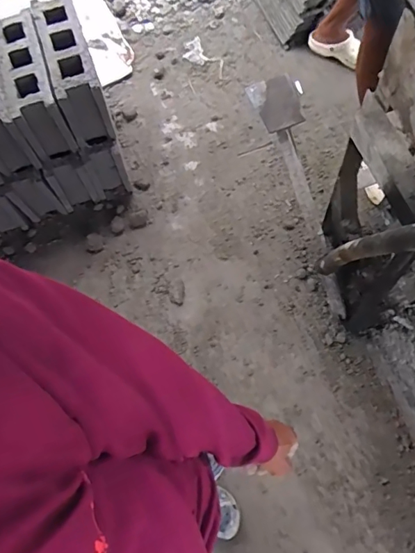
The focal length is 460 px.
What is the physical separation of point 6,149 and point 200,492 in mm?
1254

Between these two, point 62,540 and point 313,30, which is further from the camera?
point 313,30

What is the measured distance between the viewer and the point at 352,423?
1.324 m

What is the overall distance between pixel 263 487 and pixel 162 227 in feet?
2.969

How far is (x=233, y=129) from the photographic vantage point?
1.785m

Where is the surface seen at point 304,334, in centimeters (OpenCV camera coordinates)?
(30.6, 18.8, 143.8)

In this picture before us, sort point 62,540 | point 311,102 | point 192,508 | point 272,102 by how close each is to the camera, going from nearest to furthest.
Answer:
point 62,540, point 192,508, point 272,102, point 311,102

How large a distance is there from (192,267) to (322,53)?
1027mm

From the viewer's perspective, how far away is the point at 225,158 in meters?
1.731

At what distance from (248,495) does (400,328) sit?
666 millimetres

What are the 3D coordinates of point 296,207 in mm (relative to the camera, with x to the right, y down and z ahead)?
(308, -230, 1606)

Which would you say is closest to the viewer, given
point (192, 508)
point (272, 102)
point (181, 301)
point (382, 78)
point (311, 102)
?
point (192, 508)

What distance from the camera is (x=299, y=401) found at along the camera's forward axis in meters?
1.375

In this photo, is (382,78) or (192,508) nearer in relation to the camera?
(192,508)

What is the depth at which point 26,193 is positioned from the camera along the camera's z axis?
1.564 m

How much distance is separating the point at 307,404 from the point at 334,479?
0.728ft

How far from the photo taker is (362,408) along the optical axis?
133.4 centimetres

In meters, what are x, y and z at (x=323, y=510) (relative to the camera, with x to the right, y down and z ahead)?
(0.323, 0.653, 1.223)

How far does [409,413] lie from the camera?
1.277 metres

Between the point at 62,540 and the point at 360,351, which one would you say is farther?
the point at 360,351

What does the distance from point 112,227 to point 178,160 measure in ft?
1.177

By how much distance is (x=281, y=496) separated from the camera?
124.8 cm

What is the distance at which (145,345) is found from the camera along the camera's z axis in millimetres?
355
